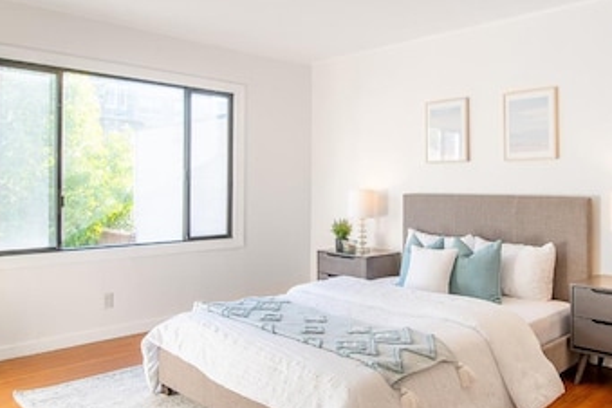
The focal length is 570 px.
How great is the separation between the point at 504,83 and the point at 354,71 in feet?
5.70

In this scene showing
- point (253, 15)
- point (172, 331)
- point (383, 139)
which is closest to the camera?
point (172, 331)

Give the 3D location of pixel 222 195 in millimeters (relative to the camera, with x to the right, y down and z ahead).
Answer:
(-768, -84, 5581)

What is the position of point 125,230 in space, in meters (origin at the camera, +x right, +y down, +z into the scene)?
(-1.49, 0.22, 5.03)

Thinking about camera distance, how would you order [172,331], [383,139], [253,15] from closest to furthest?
[172,331], [253,15], [383,139]

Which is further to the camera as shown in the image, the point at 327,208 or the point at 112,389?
the point at 327,208

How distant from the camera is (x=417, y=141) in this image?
501 cm

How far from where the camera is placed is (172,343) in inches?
133

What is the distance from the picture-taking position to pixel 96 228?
4.86 meters

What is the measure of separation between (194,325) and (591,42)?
324cm

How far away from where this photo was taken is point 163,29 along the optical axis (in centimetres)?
494

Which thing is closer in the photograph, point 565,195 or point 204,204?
point 565,195

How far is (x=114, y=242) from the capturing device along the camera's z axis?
497cm

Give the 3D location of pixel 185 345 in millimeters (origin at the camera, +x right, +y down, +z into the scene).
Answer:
(-656, 787, 3287)

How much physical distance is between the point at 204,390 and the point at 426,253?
1.77 meters

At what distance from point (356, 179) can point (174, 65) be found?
1980 millimetres

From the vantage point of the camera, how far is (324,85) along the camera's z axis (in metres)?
6.00

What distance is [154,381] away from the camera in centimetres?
361

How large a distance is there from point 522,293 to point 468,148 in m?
1.33

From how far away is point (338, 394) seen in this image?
2.33 m

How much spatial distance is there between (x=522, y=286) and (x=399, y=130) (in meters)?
1.95

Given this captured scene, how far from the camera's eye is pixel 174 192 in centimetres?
531

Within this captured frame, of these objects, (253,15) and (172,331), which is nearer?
(172,331)
